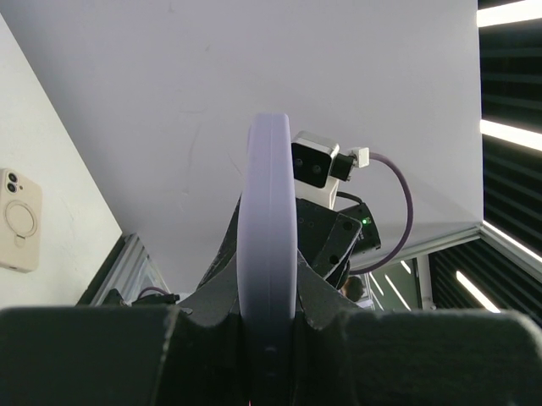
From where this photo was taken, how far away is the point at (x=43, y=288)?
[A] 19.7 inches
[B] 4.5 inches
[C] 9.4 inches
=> A
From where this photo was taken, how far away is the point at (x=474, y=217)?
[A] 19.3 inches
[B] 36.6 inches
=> B
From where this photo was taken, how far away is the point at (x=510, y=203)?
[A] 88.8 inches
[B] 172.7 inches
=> A
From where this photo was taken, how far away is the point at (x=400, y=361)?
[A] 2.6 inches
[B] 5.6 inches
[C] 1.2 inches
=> C
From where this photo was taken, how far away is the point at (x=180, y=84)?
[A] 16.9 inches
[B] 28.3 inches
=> B
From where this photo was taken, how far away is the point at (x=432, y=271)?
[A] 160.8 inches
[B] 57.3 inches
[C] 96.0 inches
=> A
